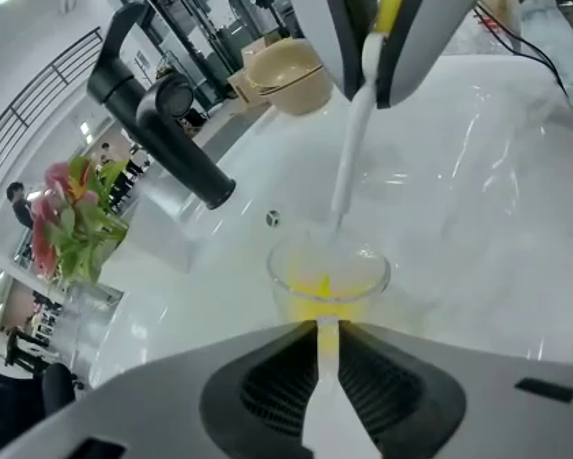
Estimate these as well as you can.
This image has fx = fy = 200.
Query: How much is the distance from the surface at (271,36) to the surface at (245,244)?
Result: Looks like 283.4 cm.
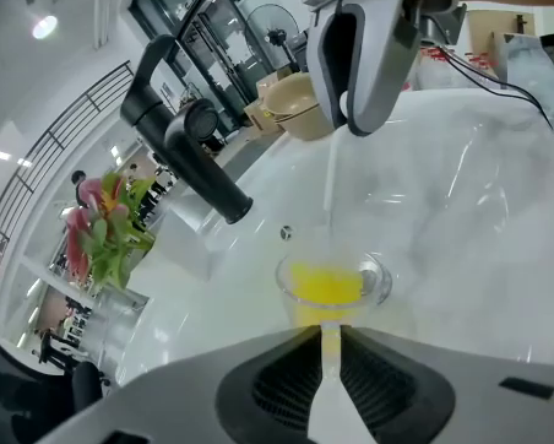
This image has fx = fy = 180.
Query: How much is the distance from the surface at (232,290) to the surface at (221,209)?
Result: Looks like 9.7 cm.
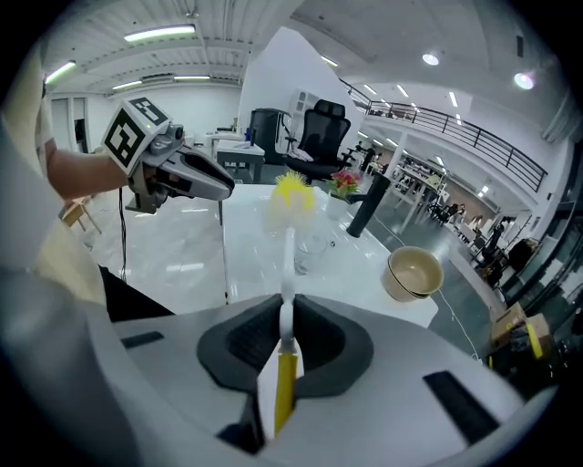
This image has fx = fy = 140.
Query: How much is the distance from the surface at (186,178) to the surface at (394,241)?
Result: Looks like 201.1 cm.
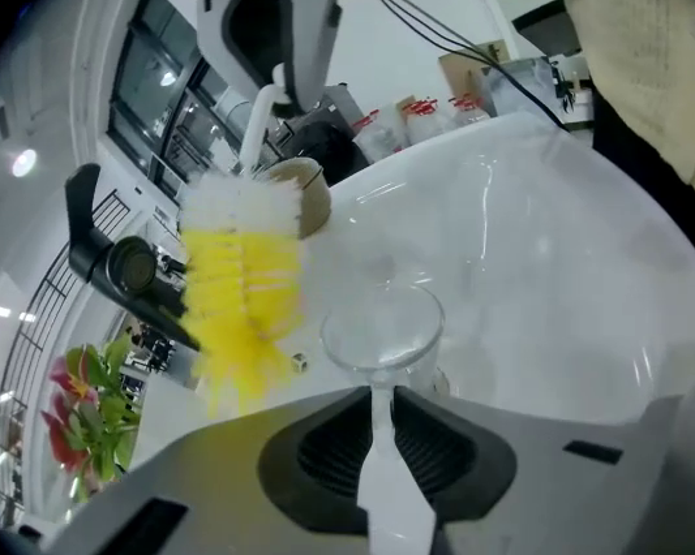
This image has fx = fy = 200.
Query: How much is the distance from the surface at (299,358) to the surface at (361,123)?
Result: Looks like 155.9 cm.
